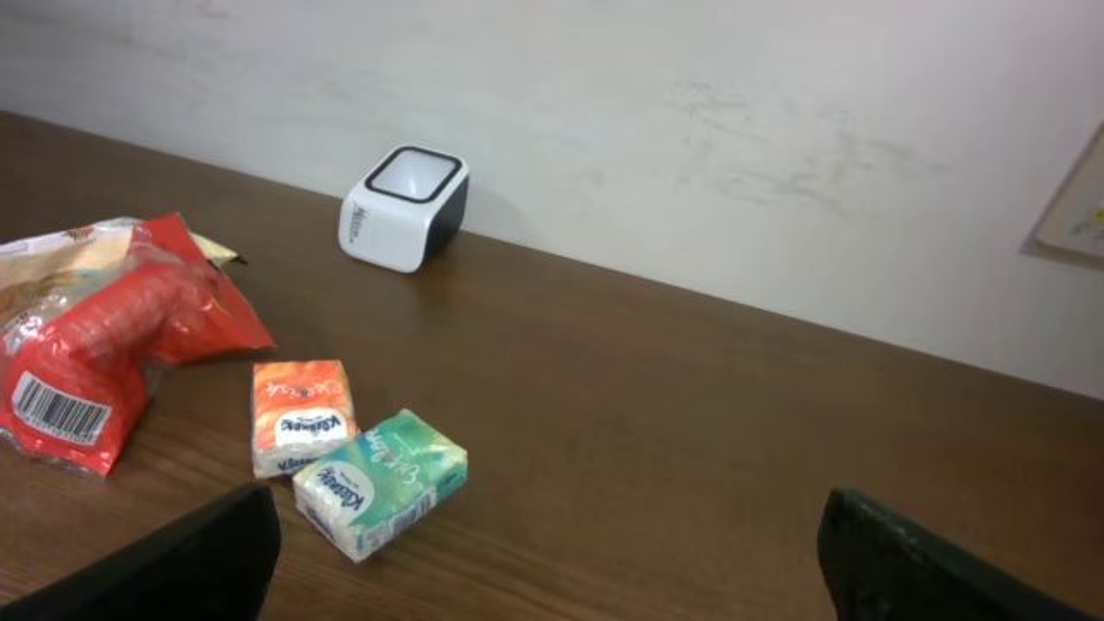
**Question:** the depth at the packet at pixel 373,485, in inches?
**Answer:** 10.8in

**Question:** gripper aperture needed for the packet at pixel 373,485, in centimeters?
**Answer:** 5.3cm

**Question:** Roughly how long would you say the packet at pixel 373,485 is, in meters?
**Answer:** 0.075m

